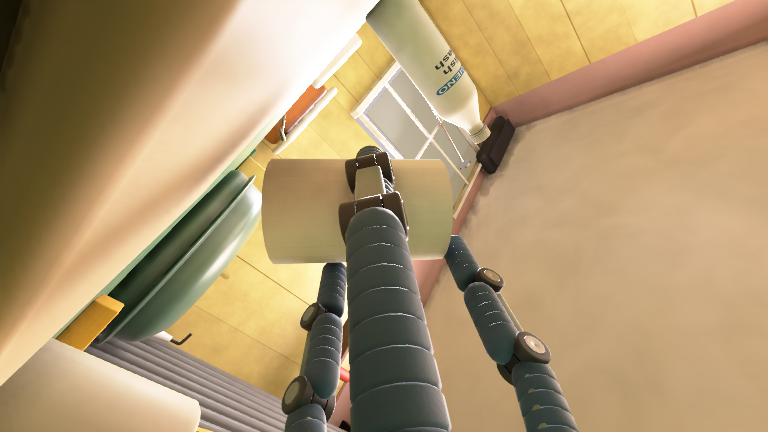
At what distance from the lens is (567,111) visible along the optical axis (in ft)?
9.164

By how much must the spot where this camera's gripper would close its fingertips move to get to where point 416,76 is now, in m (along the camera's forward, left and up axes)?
(0.309, -0.049, 0.235)

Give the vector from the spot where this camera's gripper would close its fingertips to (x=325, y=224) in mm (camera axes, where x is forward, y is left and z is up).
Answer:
(-17, 33, 9)

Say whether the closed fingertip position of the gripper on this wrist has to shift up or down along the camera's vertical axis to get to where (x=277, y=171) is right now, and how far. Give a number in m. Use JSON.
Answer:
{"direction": "up", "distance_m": 0.037}

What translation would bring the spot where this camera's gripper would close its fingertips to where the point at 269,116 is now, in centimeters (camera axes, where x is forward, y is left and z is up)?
(2.0, 7.6, 7.7)

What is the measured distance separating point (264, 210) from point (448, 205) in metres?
0.096

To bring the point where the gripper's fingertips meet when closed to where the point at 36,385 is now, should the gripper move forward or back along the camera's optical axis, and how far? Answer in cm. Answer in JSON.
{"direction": "forward", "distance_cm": 7.2}

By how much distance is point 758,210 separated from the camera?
1.352m

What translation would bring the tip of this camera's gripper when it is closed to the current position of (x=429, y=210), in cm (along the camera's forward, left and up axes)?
(-1.2, -2.2, 1.6)

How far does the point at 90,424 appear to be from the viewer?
0.258 m

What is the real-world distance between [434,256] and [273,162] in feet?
0.351

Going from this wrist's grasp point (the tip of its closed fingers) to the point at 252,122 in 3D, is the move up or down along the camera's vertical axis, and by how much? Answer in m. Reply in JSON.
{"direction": "up", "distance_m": 0.054}

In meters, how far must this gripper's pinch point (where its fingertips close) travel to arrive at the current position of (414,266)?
2.242

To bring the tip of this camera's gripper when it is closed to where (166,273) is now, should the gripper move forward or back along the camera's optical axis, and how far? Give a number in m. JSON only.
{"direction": "forward", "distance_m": 0.599}

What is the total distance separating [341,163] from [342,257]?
0.175 feet

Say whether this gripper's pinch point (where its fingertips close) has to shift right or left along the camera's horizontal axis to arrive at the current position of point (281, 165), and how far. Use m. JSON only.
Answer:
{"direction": "left", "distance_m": 0.059}

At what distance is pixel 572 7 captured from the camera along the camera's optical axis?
7.255 feet

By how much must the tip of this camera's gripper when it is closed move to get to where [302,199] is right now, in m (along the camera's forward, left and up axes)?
(-0.019, 0.044, 0.022)

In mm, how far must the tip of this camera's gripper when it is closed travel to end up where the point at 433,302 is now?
2310

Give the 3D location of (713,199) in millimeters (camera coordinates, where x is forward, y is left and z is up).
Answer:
(1503, -1624, 81)
